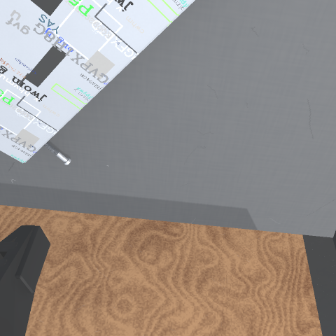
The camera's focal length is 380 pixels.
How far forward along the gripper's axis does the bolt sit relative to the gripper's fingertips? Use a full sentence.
The axial distance from the jaws to the bolt is 9.2 centimetres.
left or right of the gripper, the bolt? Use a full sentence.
To reach the bolt, the hand has to go left.
